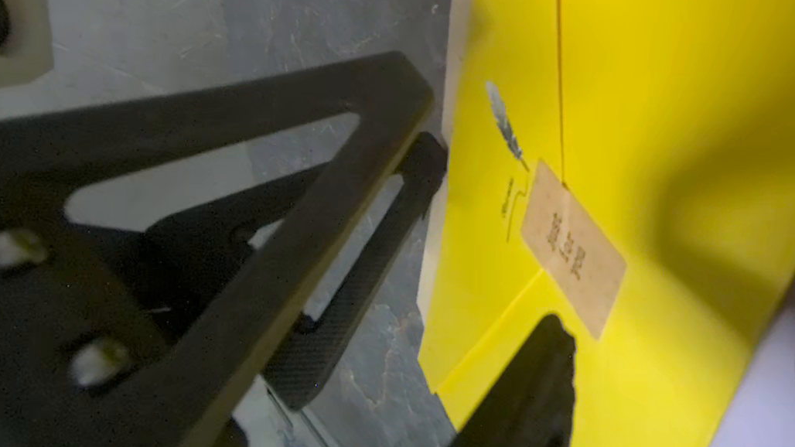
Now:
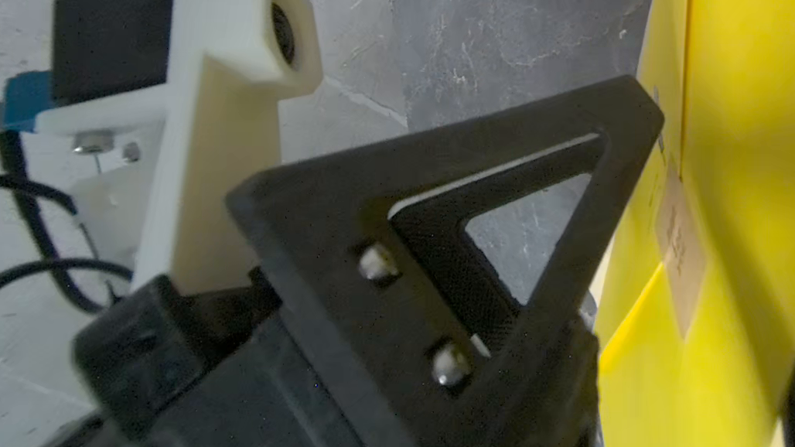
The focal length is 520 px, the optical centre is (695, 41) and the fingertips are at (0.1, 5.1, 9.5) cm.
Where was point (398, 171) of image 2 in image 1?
[65, 145]
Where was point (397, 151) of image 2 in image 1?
[67, 124]
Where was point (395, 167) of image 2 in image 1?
[62, 141]
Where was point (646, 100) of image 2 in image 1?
[412, 73]
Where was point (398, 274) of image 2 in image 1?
[43, 263]
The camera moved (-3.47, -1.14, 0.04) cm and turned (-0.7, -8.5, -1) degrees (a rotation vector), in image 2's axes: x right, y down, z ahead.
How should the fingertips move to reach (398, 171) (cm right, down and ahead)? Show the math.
Same point in image 1: (65, 145)
Lens distortion: small
Corrected for the turn = (65, 145) rotated by (0.7, 8.5, 1) degrees = (227, 115)
Disparity in x = 227 - 398 = -171 px
Pixels from centre = 227 - 695 = -468 px
Depth = (focal length × move right - pixels from centre × move ahead) / disparity = (520 × (-3.47) - (-468) × 0.04) / (-171) = (-1804.4 - (-18.72)) / (-171) = -1785.68 / (-171) = 10.4 cm
Right of the camera ≈ -5.9 cm
Down from the camera ≈ 2.4 cm
Offset = (right, down, depth) - fingertips = (-5.9, 2.4, 10.4) - (0.1, 5.1, 9.5) = (-6.0, -2.7, 0.9) cm
Between the fingers? no
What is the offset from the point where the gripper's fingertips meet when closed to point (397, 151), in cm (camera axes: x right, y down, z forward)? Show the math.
Same point in image 1: (67, 124)
Lens distortion: small
Corrected for the turn = (67, 124) rotated by (0.7, 8.5, 1) degrees = (229, 97)
Disparity in x = 229 - 397 = -168 px
Pixels from centre = 229 - 695 = -466 px
Depth = (focal length × move right - pixels from centre × move ahead) / disparity = (520 × (-3.47) - (-466) × 0.04) / (-168) = (-1804.4 - (-18.64)) / (-168) = -1785.76 / (-168) = 10.6 cm
Right of the camera = (x - centre x) × depth / focal length = (397 - 695) × 10.6 / 520 = -6.1 cm
Down from the camera = (y - centre y) × depth / focal length = (151 - 41) × 10.6 / 520 = 2.2 cm
Offset = (right, down, depth) - fingertips = (-6.1, 2.2, 10.6) - (0.1, 5.1, 9.5) = (-6.2, -2.9, 1.1) cm
Between the fingers? no
